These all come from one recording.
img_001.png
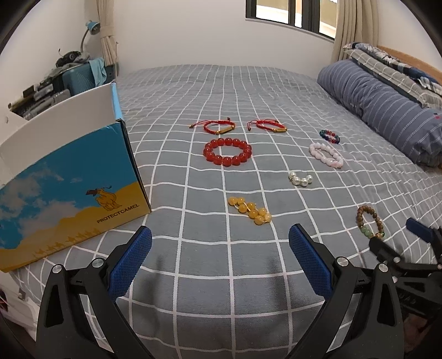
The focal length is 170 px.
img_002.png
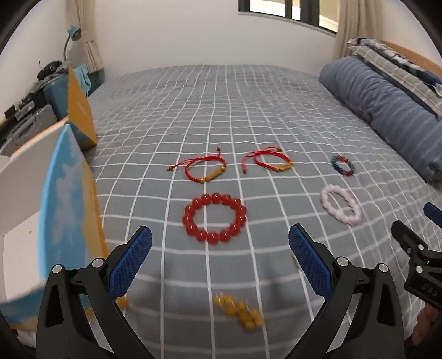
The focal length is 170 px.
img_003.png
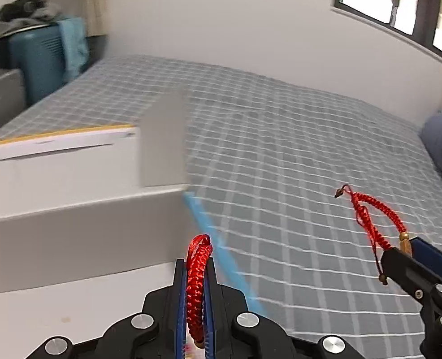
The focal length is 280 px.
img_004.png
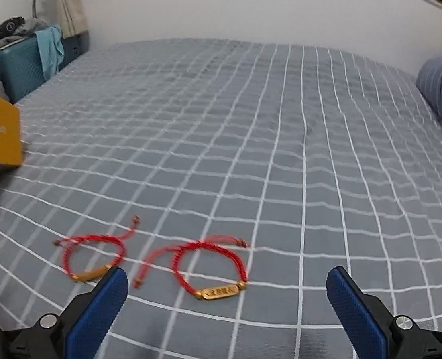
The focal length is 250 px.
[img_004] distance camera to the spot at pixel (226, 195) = 11.6 inches
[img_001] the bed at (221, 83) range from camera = 29.8 inches
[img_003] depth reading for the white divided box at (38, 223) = 8.6 inches
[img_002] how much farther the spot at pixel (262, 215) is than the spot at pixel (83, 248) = 3.8 inches
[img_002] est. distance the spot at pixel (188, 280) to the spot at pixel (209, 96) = 23.8 inches
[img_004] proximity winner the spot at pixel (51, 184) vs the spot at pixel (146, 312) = the spot at pixel (146, 312)
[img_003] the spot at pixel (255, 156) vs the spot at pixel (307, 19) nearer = the spot at pixel (255, 156)
